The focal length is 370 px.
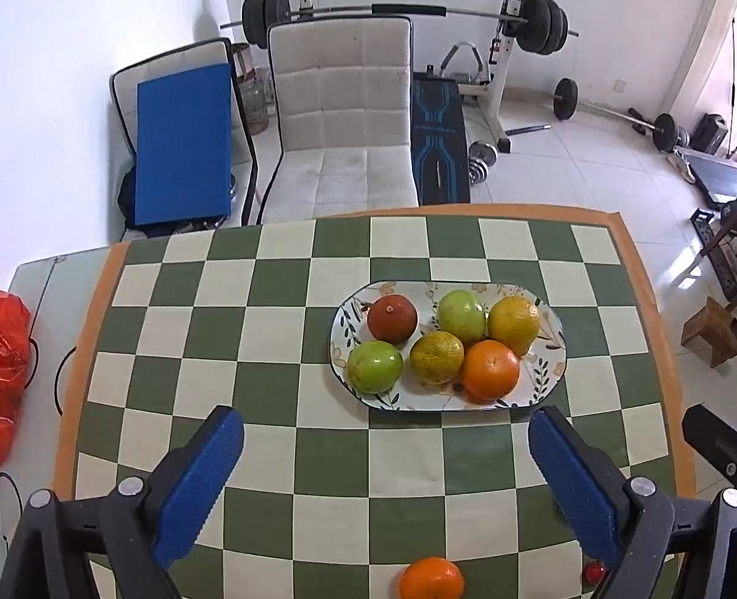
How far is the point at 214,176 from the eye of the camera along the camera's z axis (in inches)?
35.32

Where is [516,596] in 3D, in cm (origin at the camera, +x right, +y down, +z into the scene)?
(15.7, 32.4, 27.9)

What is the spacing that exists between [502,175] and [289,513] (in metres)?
1.736

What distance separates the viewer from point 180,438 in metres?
0.381

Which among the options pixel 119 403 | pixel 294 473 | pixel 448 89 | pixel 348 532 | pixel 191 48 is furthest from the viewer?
pixel 448 89

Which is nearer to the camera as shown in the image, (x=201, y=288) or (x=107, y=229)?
(x=201, y=288)

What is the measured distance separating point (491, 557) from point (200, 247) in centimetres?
56.6

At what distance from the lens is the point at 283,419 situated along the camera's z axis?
395mm

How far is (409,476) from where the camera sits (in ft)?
1.179

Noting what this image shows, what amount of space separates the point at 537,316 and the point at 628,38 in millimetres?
2524

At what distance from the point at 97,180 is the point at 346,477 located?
1.046 metres

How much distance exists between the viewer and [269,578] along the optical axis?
0.302m

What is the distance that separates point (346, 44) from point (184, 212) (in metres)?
0.641

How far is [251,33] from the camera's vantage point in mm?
1272

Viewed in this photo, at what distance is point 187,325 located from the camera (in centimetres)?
45.7

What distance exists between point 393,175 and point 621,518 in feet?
3.432

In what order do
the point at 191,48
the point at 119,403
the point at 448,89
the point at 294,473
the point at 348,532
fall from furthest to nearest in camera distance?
1. the point at 448,89
2. the point at 191,48
3. the point at 119,403
4. the point at 294,473
5. the point at 348,532

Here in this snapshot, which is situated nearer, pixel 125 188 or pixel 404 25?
pixel 404 25

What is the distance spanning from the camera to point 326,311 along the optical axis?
0.461 meters

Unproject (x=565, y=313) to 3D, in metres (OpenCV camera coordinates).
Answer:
(0.267, 0.019, 0.450)

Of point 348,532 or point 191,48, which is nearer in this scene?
point 348,532

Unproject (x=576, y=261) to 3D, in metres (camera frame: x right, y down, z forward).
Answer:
(0.313, -0.058, 0.492)

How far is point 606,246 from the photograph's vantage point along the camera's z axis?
0.507 meters
